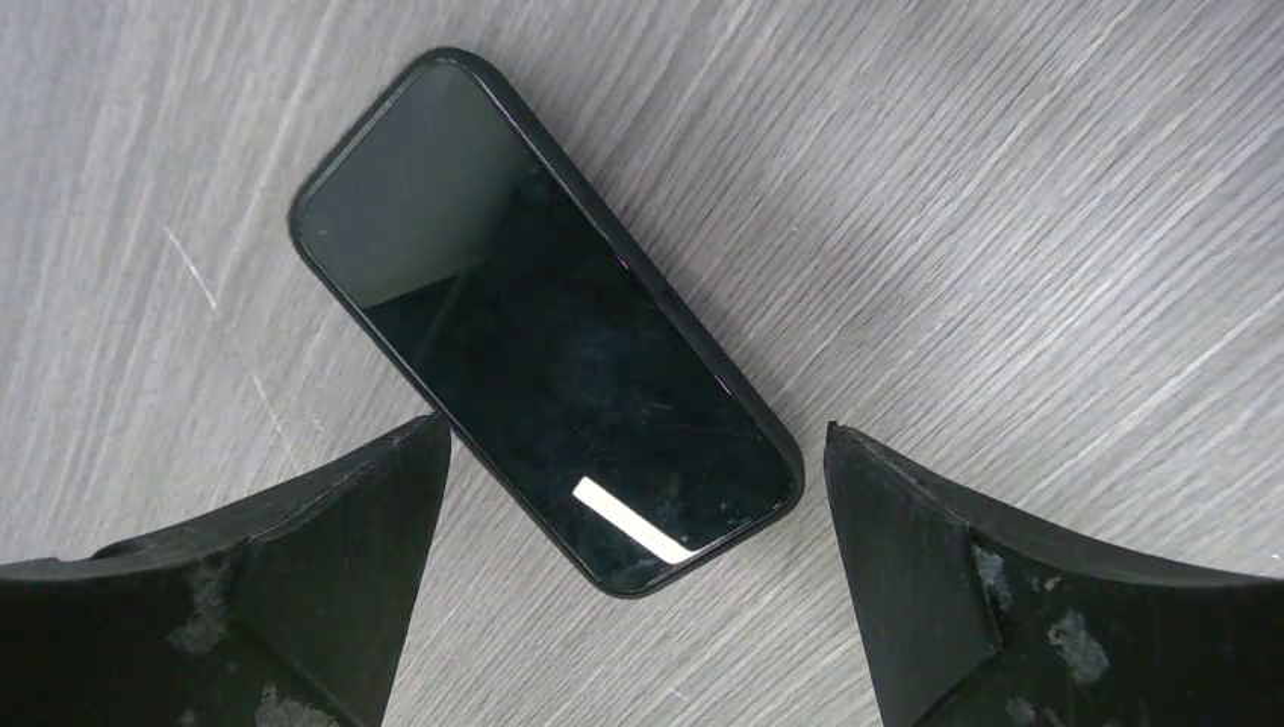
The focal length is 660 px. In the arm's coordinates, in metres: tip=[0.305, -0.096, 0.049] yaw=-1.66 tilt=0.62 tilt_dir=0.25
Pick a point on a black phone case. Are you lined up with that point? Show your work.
Black phone case: pixel (541, 144)
Going straight down, the gripper lands at: (657, 400)
Error right in the image ~ -0.030 m
Error up in the image ~ 0.064 m
Image right, in the arm's axes = (cos(yaw), sin(yaw)) = (cos(-1.66), sin(-1.66)) = (-0.089, -0.996)
Image up, in the arm's axes = (-sin(yaw), cos(yaw)) = (0.996, -0.089)
Move = error right * image right + error up * image up = -0.030 * (-0.089, -0.996) + 0.064 * (0.996, -0.089) = (0.066, 0.024) m
Goal = tip + move = (0.305, -0.096) + (0.066, 0.024) = (0.371, -0.072) m
Distance to move = sqrt(0.066**2 + 0.024**2) = 0.070 m
Lined up (within 0.02 m)? 0.070 >= 0.02, so no
